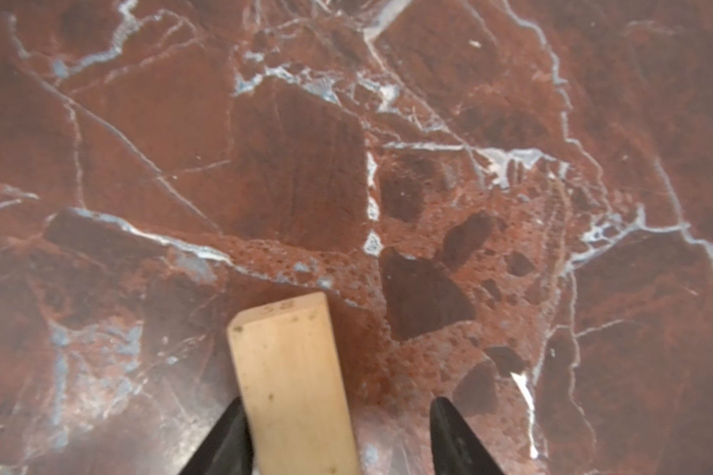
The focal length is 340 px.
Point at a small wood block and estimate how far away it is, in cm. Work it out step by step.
Location: (281, 336)
Opposite edges: (250, 430), (348, 410)
Apparent span = sqrt((348 - 250)**2 + (430 - 410)**2) = 100 px
True span ~ 2.4 cm
Depth = focal length * true span / apparent span = 340 * 2.4 / 100 = 8.2 cm
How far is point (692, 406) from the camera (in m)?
0.113
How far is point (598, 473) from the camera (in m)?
0.111
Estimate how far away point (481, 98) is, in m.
0.102
